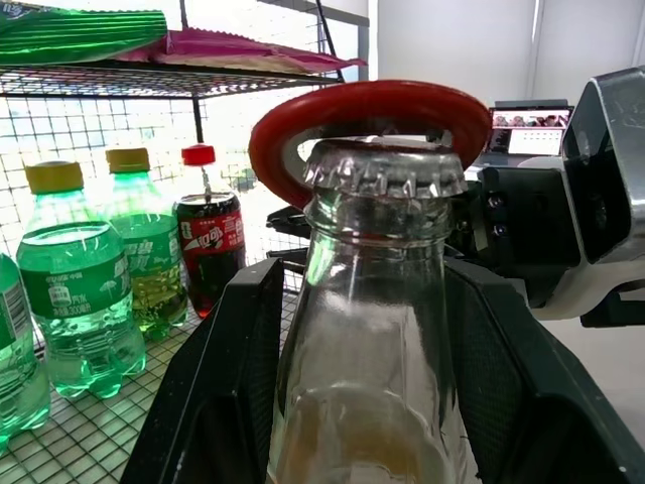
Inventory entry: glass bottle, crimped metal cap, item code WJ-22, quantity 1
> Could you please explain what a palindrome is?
A palindrome is a word or phrase that reads the same forwards and backwards.
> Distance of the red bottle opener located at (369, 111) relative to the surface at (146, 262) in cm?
29.4
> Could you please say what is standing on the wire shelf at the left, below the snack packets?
Plastic drink bottles
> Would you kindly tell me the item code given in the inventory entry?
WJ-22
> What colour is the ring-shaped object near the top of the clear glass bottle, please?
Red
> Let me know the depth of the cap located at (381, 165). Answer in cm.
7.0
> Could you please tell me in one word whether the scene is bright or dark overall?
Bright
